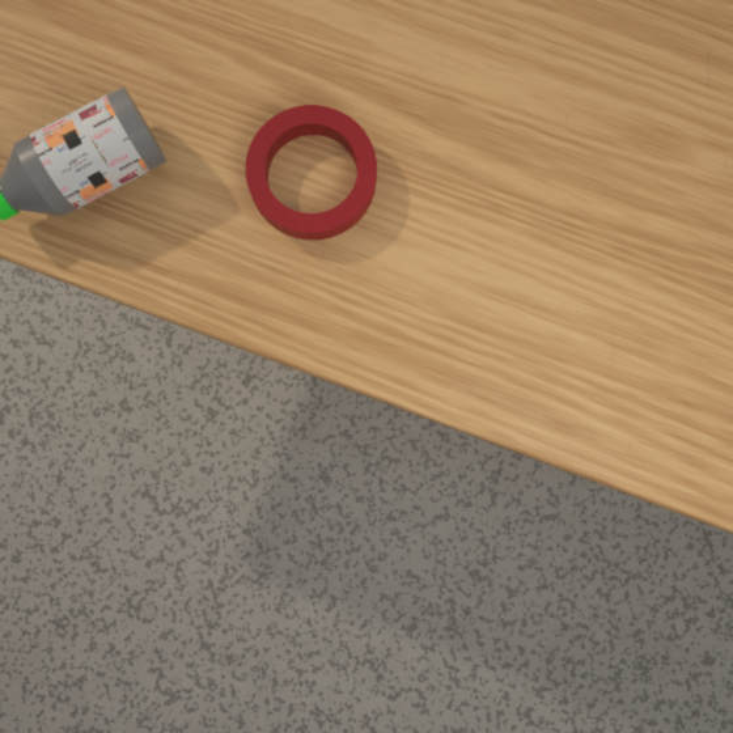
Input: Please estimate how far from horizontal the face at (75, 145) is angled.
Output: about 10 degrees
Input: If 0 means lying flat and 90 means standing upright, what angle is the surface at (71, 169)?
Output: about 34 degrees
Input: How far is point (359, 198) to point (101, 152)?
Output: about 20 cm
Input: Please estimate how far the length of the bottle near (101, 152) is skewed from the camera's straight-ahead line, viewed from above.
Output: about 56 degrees
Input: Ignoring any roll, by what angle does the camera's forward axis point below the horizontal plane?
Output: about 84 degrees
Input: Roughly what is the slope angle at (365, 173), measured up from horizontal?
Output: about 0 degrees
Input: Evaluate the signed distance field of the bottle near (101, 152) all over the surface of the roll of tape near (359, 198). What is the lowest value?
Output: about 6 cm
